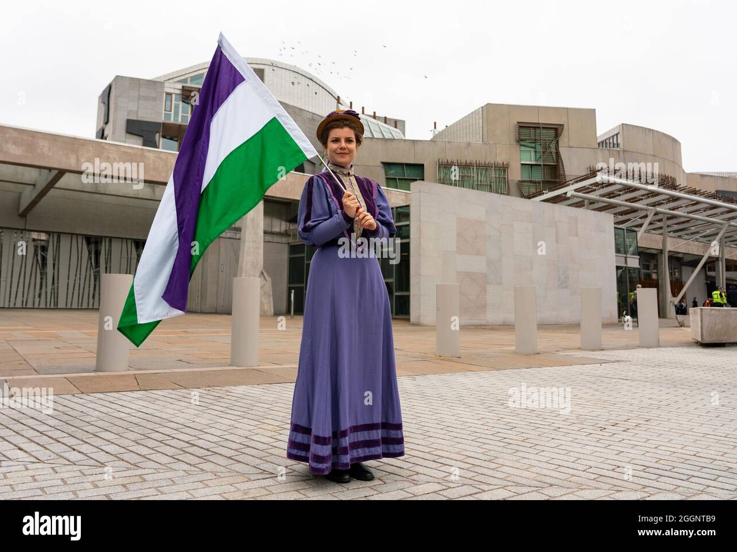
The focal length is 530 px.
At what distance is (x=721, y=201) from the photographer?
1087 inches

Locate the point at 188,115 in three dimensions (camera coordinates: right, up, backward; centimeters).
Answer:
(-1386, 1238, -4086)

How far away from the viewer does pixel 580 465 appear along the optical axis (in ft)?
10.5

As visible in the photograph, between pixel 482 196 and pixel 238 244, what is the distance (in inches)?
524

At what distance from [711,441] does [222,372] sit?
5.24 meters

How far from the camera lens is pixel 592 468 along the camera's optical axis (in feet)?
10.3

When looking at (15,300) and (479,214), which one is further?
(15,300)

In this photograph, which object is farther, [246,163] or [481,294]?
[481,294]

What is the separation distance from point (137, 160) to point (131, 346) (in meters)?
14.6

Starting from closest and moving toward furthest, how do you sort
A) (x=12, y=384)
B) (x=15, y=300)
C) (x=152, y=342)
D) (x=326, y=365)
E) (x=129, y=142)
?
(x=326, y=365) → (x=12, y=384) → (x=152, y=342) → (x=15, y=300) → (x=129, y=142)

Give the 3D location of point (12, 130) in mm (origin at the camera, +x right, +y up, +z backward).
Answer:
(-12608, 5184, -18874)

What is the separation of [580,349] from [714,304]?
11030 mm

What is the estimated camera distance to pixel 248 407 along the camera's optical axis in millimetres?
4966

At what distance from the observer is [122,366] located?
21.5 feet

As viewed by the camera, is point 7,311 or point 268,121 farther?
point 7,311

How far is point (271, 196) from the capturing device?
82.1 ft

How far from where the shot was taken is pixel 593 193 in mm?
25815

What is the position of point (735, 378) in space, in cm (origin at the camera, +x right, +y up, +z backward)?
(516, -145, -747)

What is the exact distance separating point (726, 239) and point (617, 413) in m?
38.7

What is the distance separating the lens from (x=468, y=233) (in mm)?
20917

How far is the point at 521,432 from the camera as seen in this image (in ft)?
13.6

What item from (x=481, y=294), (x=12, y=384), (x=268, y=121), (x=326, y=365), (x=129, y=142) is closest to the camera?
(x=326, y=365)
